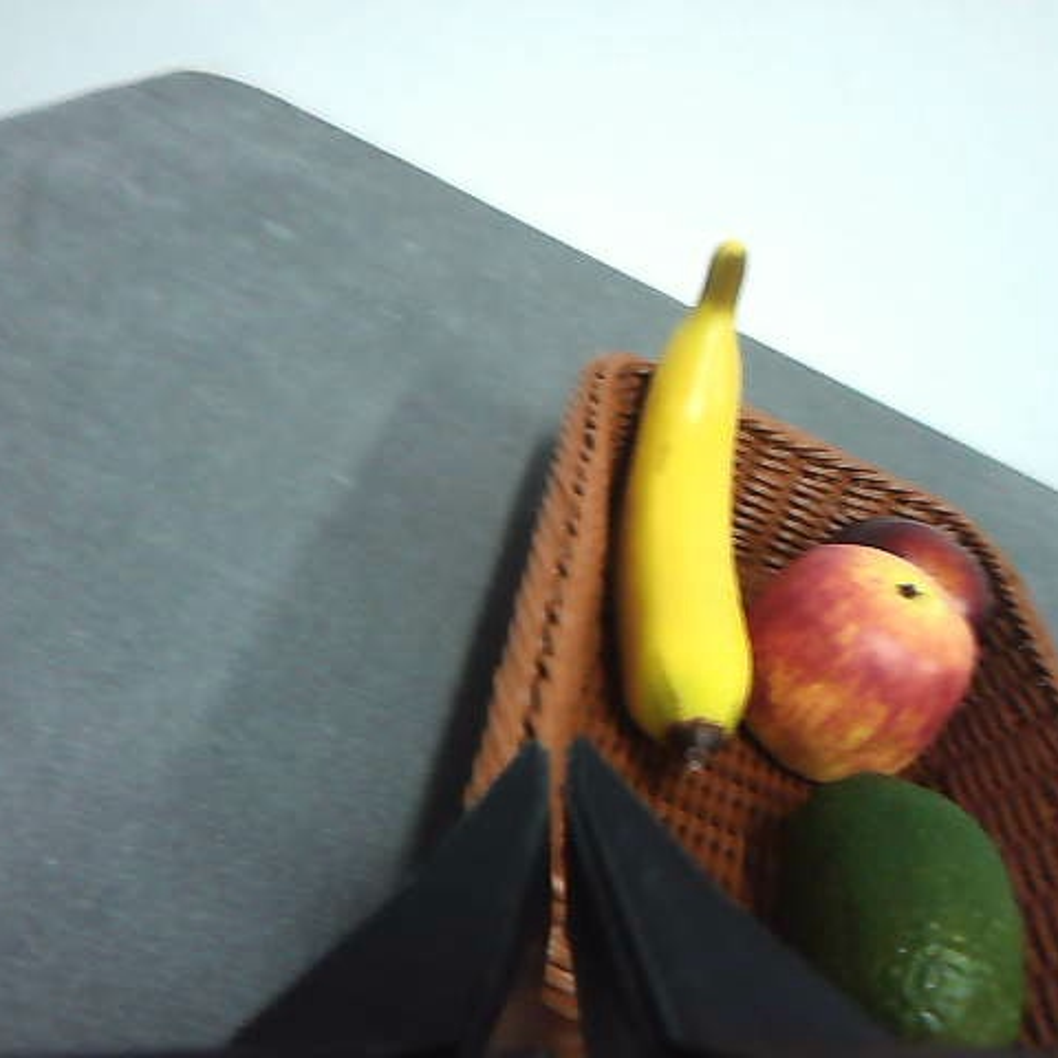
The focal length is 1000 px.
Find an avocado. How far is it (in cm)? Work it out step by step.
Position in the image: (911, 909)
Edges: (778, 897), (1021, 919)
Size in pixels = sqrt((1021 - 778)**2 + (919 - 897)**2) = 244 px
Real size ~ 5.7 cm
Depth = focal length * real size / size in pixels = 1000 * 5.7 / 244 = 23.4 cm
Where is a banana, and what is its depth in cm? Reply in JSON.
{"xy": [686, 532], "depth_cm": 33.1}
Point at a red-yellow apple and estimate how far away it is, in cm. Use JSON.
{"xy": [856, 657], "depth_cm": 29.7}
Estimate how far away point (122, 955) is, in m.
0.20
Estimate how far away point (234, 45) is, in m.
0.70
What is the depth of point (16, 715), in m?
0.23
